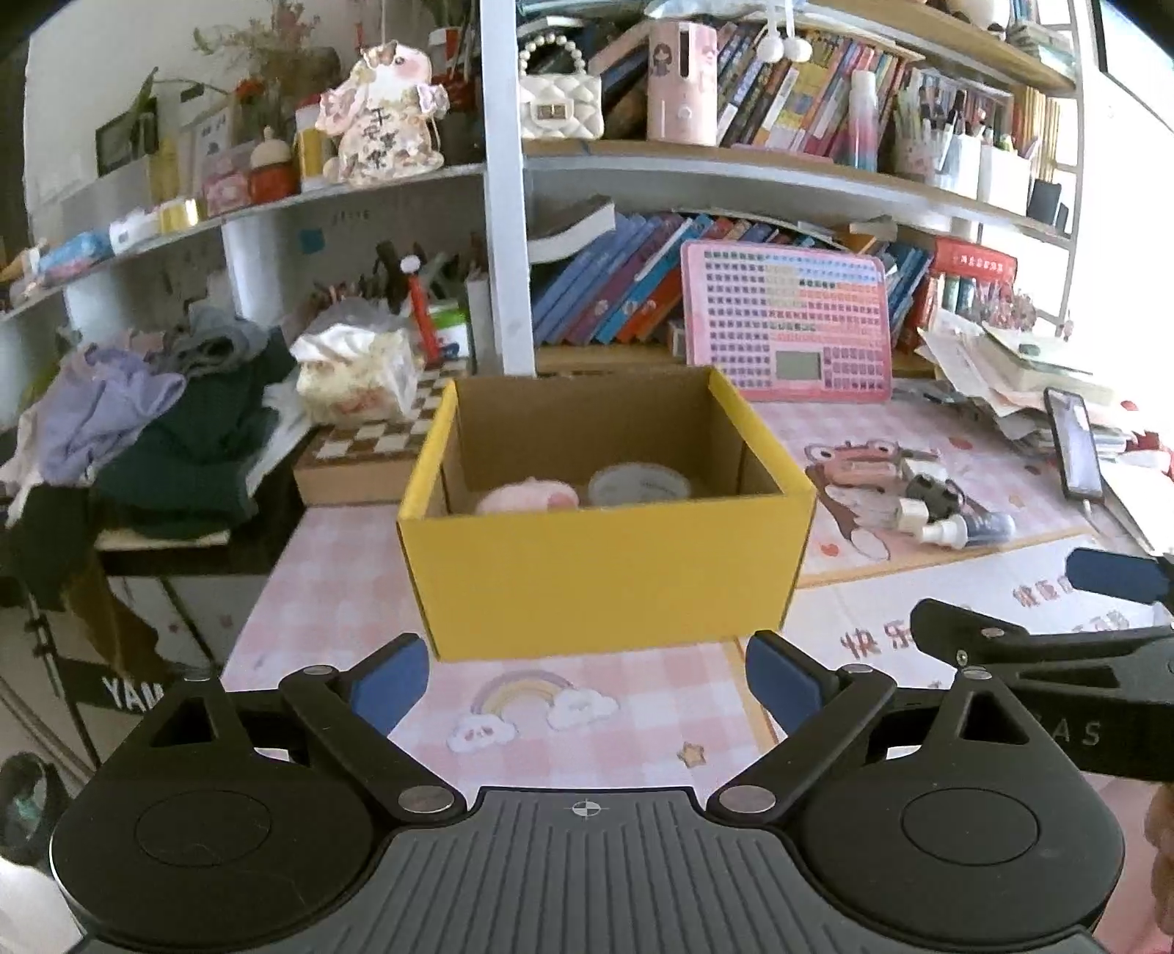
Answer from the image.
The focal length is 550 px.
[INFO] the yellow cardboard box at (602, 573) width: 23.5 centimeters
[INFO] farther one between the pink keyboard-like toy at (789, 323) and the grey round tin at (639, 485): the pink keyboard-like toy
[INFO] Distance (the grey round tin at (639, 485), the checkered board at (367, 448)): 26.2 centimeters
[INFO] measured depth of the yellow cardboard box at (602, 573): 31.5 centimeters
